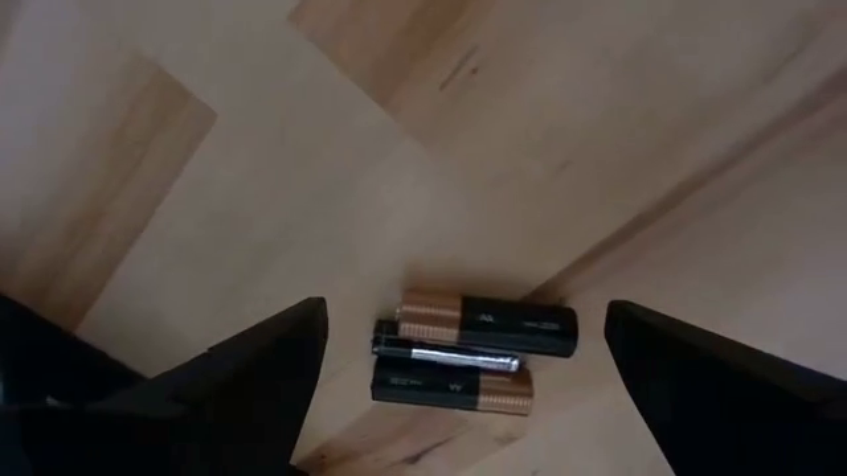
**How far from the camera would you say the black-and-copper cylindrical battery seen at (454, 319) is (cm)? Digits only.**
12

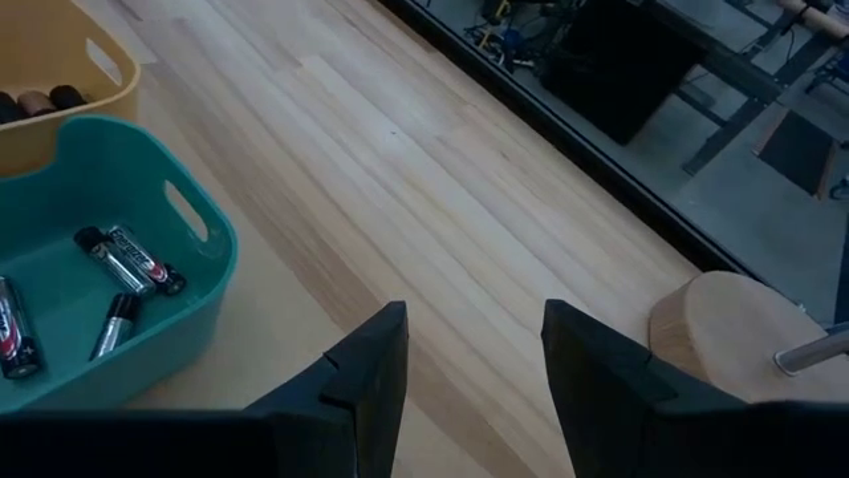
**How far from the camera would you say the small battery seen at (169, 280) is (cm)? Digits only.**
20

